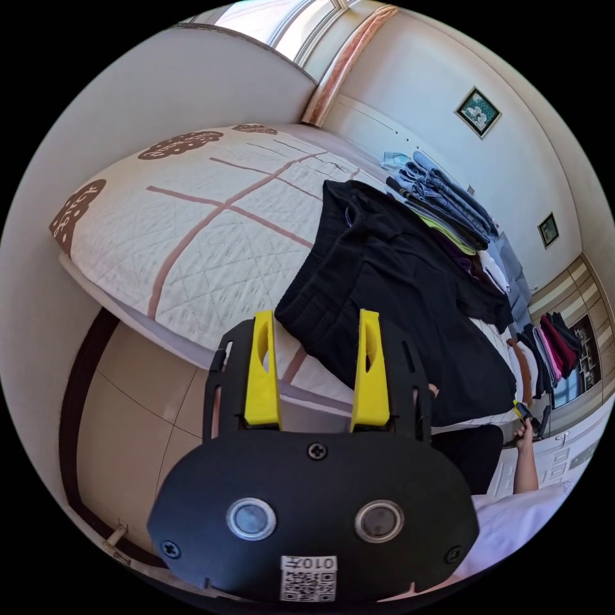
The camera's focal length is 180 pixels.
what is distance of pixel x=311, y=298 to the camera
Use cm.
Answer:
~24 centimeters
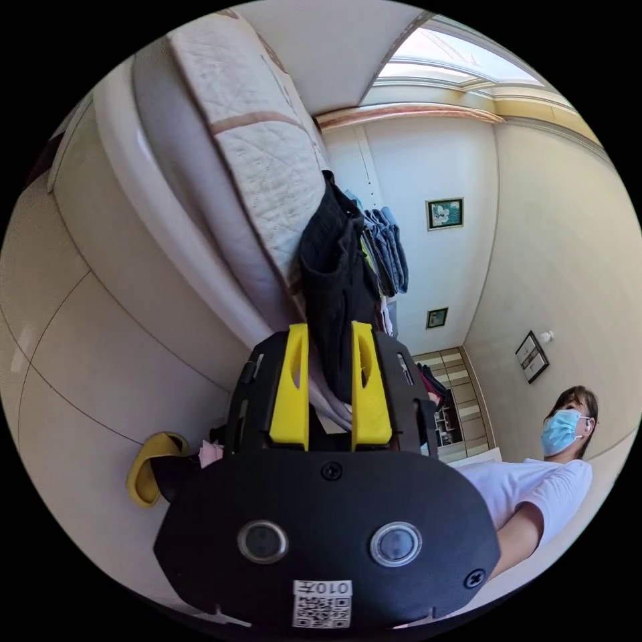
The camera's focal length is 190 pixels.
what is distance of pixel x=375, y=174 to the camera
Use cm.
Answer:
~196 centimeters
